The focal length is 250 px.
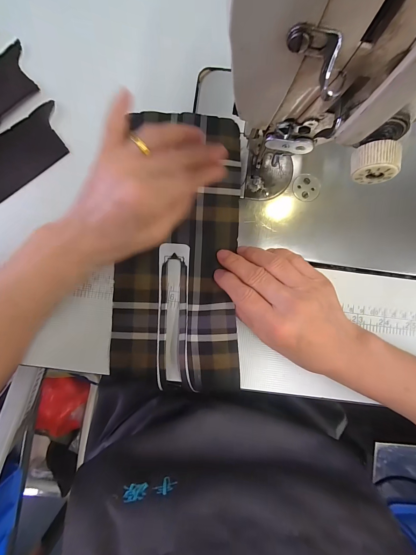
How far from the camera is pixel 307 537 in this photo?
0.158m

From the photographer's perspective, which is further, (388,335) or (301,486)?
(388,335)

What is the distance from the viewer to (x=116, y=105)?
0.572 feet

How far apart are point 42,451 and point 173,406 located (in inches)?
26.11

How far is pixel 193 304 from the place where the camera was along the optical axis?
0.763 ft

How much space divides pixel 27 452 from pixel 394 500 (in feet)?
2.248

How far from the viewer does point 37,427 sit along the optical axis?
707 mm

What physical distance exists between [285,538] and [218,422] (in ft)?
0.382

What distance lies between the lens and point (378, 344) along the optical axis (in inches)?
7.90

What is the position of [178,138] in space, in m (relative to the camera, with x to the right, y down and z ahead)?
(-0.021, -0.101, 0.183)

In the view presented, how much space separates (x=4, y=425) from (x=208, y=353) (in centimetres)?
30.5

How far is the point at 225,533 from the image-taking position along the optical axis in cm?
15.7

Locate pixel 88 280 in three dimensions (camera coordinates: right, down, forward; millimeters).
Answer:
(-109, 3, 231)

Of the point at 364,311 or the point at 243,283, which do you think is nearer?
the point at 243,283

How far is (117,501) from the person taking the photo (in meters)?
0.174

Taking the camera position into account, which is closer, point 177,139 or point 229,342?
point 177,139

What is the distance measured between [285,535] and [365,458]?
45.0 cm

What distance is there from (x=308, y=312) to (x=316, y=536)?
141 mm

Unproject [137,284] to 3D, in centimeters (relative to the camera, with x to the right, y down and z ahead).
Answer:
(-6.4, 0.6, 22.9)

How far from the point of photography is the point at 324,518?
0.172 m

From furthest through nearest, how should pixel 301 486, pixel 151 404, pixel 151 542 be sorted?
1. pixel 151 404
2. pixel 301 486
3. pixel 151 542

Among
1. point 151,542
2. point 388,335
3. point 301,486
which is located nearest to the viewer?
point 151,542

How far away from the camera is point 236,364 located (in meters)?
0.222
